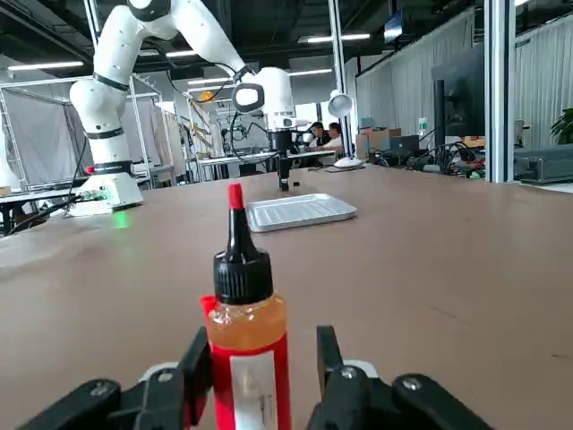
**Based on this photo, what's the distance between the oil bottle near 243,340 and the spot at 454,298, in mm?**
230 millimeters

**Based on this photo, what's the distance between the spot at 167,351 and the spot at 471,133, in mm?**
1429 millimeters

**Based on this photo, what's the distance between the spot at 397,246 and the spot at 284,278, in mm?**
156 millimeters

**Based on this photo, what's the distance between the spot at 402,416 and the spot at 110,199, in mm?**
1158 millimeters

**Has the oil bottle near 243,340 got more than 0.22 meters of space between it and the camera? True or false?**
False

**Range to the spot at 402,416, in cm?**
9.3 centimeters

